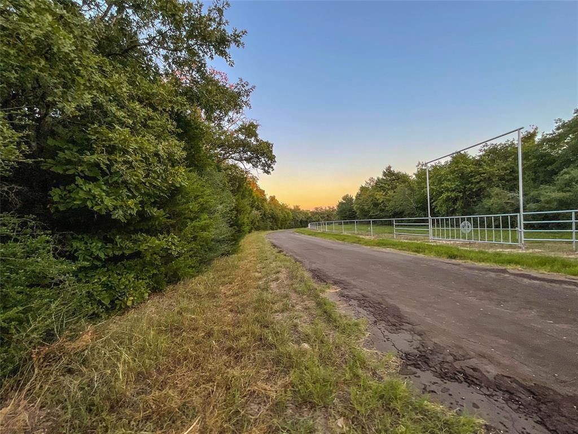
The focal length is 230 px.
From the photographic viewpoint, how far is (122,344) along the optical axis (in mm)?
2199

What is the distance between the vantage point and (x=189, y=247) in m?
4.57

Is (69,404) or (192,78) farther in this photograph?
(192,78)

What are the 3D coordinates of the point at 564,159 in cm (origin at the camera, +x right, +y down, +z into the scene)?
(1743, -366, 1479)

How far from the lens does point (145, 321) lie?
107 inches

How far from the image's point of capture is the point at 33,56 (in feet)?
6.81

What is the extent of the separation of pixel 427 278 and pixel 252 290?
3599 mm

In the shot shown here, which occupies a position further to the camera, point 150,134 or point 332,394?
point 150,134

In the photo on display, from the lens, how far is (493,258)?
20.1 feet

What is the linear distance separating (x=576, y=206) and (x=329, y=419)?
18.2 m

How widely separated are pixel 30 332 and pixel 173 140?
9.38 ft

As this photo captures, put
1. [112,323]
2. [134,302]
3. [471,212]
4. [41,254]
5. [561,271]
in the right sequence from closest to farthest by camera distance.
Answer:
[41,254] < [112,323] < [134,302] < [561,271] < [471,212]

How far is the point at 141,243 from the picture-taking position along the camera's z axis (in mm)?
3387

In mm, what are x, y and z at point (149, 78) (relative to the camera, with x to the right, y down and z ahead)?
(-2522, -2491, 4223)

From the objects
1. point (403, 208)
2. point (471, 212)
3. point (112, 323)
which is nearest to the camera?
point (112, 323)

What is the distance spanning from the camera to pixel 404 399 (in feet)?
5.23

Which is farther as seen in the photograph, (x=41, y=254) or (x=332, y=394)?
(x=41, y=254)

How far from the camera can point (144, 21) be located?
155 inches

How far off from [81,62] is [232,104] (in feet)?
16.1

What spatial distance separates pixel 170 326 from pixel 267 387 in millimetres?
1536

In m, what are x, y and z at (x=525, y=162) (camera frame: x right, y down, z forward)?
(17.24, -3.98, 17.08)

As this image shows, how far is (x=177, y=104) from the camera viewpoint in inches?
172

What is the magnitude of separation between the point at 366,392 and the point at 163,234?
3.68m
